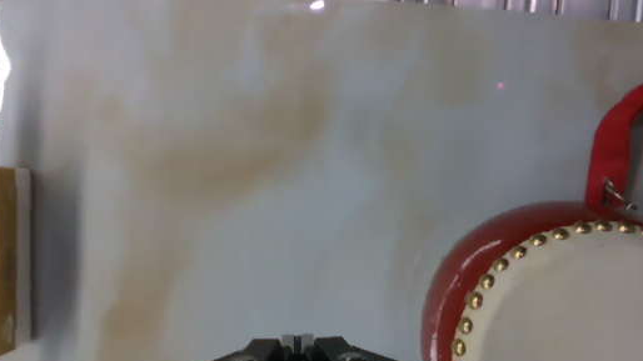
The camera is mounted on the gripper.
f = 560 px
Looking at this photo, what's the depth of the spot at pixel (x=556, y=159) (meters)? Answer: 0.418 m or so.
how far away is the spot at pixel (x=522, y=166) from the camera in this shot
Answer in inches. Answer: 16.5 in or so.
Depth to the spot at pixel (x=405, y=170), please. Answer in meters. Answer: That's 0.419 m.
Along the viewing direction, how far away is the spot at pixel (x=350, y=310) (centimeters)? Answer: Looks like 42.1 cm.
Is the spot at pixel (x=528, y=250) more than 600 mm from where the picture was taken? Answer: no
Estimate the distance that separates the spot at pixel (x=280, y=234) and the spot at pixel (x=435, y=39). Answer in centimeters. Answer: Straight line: 18.4 cm.
